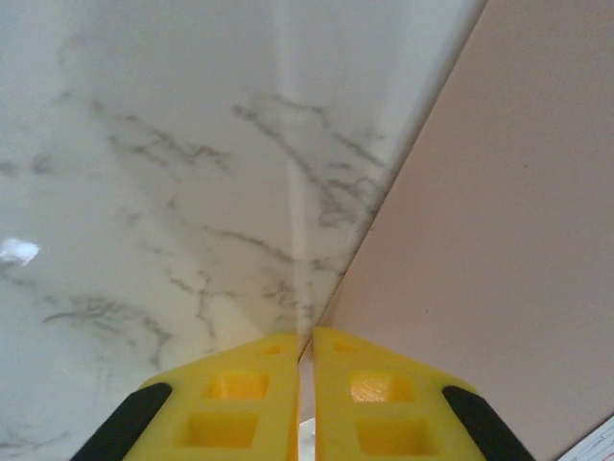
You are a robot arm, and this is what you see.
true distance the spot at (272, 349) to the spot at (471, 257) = 0.054 m
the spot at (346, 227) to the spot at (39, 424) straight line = 0.083 m
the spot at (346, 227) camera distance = 0.081 m
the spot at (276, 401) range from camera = 0.059 m
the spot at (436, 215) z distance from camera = 0.086 m
